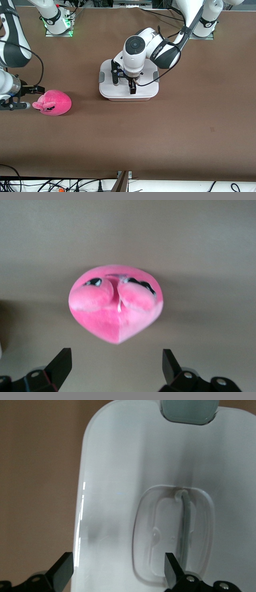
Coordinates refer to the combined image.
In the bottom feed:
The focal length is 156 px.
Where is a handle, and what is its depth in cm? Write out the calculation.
Position in the image: (186, 524)
Endpoints: (182, 489), (185, 567)
Size in the image = sqrt((185 - 182)**2 + (567 - 489)**2) = 78 px
Real size ~ 10.0 cm
Distance from the camera = focal length * real size / size in the image = 156 * 10.0 / 78 = 20.0 cm
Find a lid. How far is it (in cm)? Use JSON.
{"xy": [120, 472], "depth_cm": 18.6}
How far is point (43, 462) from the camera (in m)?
0.315
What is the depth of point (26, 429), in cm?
30.8
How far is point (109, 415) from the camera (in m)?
0.172
